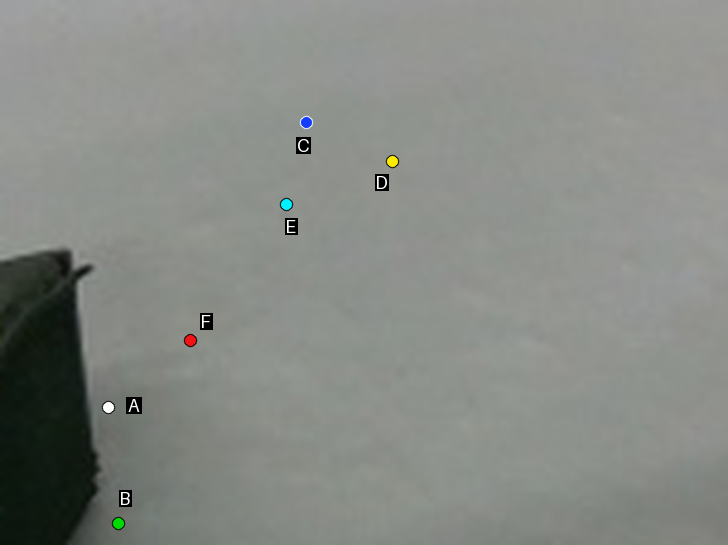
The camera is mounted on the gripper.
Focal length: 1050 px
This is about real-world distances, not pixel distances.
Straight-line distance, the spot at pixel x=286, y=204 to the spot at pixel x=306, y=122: 0.01 m.
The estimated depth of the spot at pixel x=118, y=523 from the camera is 0.10 m.
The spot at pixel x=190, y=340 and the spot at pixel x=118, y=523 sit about 0.02 m from each other.
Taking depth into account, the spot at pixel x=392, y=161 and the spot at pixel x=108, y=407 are 0.04 m apart.
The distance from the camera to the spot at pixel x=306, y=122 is 0.12 m.
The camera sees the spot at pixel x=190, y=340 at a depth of 0.11 m.
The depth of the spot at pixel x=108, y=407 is 0.11 m.
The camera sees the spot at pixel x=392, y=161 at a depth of 0.12 m.
